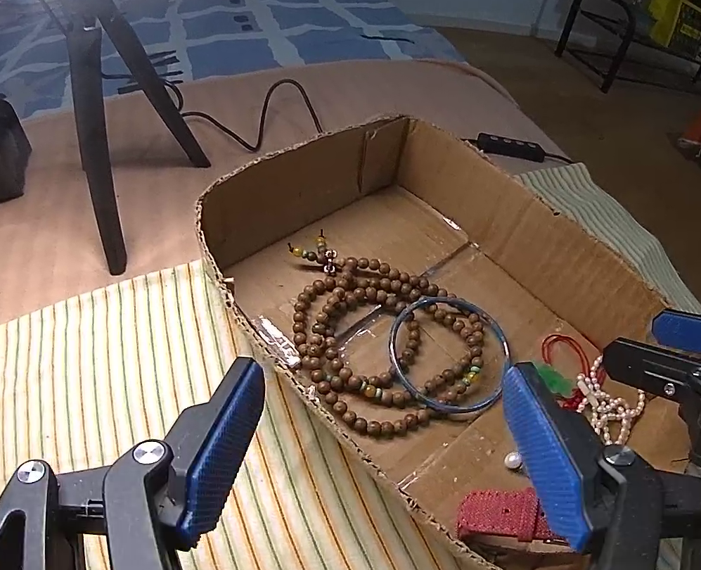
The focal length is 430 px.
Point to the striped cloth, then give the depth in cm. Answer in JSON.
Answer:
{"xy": [48, 375], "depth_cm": 20.2}

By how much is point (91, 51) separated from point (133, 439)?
214 millimetres

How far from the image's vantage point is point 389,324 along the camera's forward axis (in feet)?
0.803

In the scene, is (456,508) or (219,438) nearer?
(219,438)

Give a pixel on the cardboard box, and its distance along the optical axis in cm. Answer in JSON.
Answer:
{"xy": [576, 248], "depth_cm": 23.5}

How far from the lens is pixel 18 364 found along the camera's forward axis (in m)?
0.201

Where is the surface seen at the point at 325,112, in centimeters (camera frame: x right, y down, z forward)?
(-2.5, -16.3, 39.1)

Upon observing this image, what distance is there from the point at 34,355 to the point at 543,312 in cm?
32.0

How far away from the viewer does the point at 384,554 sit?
173mm

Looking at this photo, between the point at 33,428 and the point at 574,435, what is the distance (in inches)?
9.80

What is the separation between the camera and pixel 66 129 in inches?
13.66

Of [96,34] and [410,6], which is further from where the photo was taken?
[410,6]

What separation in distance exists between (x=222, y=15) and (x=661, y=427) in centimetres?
77.4

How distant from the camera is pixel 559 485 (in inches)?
2.91

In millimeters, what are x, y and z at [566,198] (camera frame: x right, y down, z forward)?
(191, -75, 345)

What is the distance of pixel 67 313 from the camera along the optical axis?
0.746 ft

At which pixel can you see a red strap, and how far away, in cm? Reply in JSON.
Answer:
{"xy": [502, 516], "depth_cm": 13.6}

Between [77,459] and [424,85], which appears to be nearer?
[77,459]

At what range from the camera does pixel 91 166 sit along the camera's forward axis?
8.90 inches

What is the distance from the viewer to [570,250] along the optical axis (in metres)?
0.238
